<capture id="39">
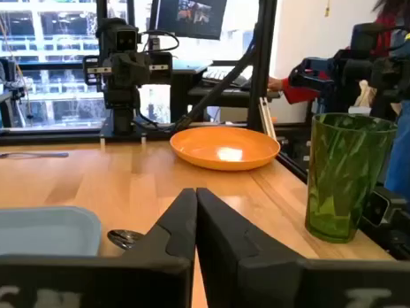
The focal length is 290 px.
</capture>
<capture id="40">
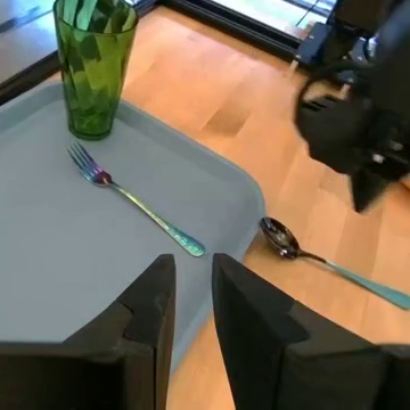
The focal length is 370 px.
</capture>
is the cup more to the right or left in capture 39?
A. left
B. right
B. right
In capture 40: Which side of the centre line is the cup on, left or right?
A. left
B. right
A. left
